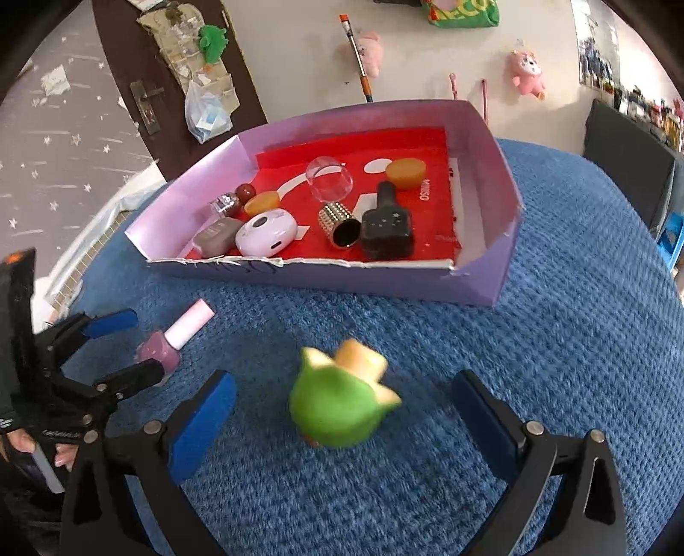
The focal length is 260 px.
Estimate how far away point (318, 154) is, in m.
0.297
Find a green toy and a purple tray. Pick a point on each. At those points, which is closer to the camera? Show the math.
Green toy: at (338, 406), depth ≈ 9.0 cm
Purple tray: at (492, 274), depth ≈ 11.3 cm
Depths: 9.0 < 11.3
Answer: green toy
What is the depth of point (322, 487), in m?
0.099
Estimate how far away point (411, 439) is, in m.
0.104
